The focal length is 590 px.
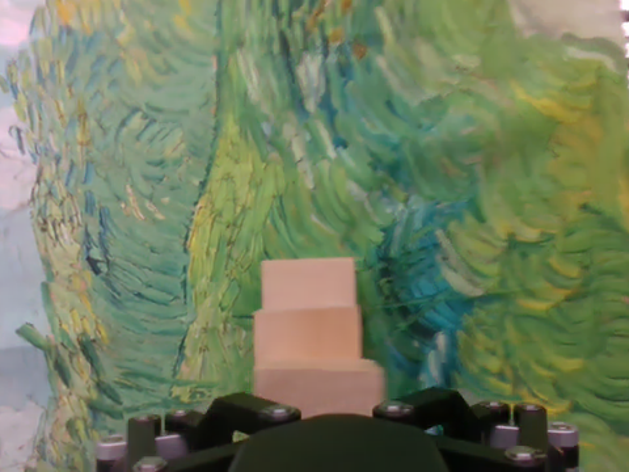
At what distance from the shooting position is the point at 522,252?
1.464 feet

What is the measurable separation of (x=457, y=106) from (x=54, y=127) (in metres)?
0.303

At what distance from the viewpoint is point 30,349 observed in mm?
433

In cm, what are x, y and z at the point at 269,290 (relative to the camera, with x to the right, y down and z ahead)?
(-2.9, 3.5, 38.1)

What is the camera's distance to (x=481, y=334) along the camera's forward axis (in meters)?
0.440

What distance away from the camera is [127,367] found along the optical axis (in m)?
0.433

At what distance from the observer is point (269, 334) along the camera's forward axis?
0.320 m

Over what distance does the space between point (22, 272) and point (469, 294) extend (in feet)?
1.070

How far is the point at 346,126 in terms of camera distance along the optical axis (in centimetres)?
45.2

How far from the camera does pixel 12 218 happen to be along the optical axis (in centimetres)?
44.1

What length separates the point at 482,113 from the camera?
45.4cm

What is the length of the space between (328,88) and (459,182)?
124mm

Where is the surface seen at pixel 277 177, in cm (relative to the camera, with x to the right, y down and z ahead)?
(-2.8, -4.4, 44.7)

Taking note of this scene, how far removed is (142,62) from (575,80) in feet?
1.101

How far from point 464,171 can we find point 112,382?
302mm

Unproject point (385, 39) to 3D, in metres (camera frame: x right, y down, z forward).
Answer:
(0.056, -0.153, 0.458)

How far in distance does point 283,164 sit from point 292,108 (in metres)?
0.044

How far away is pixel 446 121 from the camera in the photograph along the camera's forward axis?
17.85 inches
